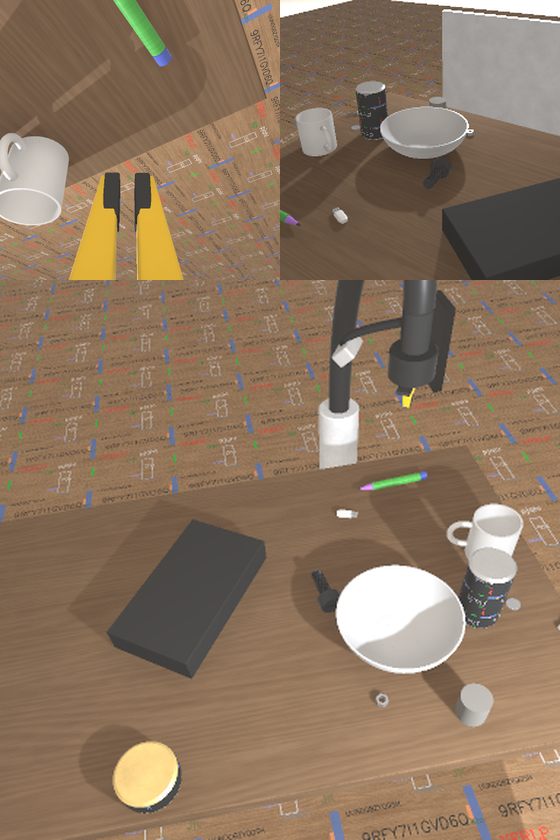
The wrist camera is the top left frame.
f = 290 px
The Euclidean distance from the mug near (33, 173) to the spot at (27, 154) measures 1.2 inches.
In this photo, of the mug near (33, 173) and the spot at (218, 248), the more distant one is the spot at (218, 248).
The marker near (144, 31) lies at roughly 10.0 inches from the camera.
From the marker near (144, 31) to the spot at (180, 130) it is 5.7 inches.
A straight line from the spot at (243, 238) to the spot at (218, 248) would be 8.0 inches long.
